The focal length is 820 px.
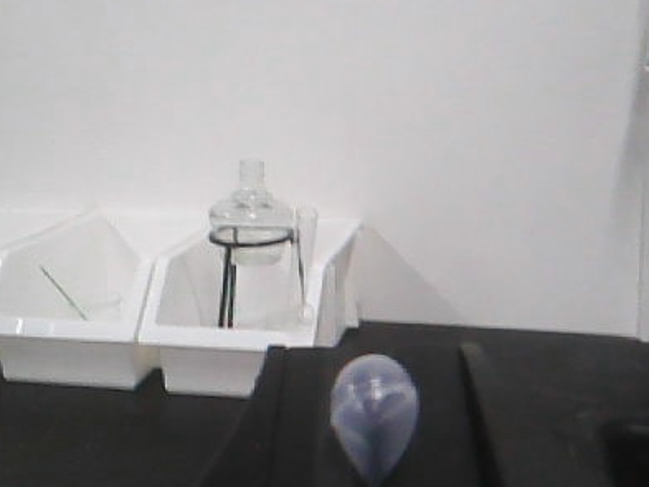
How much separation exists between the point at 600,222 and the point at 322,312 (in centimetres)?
32.3

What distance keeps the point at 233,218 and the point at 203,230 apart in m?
0.132

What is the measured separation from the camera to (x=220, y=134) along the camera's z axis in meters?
0.923

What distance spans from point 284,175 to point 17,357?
32.7 centimetres

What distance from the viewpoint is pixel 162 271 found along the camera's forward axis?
75.9cm

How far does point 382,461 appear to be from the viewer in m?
0.092

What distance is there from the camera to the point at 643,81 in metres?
0.805

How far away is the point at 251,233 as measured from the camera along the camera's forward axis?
29.66 inches

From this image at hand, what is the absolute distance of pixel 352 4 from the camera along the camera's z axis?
85.4 cm

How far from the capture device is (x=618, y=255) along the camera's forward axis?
2.794 feet

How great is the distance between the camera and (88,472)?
0.628 m

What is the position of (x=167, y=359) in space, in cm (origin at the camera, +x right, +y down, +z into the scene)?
(-13.9, 10.2, 74.3)

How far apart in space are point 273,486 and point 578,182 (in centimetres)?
80.8

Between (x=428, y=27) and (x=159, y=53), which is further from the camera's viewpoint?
(x=159, y=53)

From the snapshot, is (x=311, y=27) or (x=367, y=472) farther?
(x=311, y=27)

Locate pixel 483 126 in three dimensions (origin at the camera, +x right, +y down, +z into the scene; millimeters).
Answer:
(168, -125, 854)

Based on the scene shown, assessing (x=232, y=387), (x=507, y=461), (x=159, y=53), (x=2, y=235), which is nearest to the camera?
(x=507, y=461)

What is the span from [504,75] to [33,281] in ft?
1.696

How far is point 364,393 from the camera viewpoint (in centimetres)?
9.7

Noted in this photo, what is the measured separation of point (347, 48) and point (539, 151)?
0.762ft

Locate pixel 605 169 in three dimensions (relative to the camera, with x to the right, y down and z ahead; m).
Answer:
(0.292, -0.077, 0.834)

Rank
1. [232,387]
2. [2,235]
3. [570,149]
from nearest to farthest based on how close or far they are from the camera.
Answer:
1. [232,387]
2. [570,149]
3. [2,235]

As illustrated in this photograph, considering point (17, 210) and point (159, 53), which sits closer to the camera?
point (159, 53)
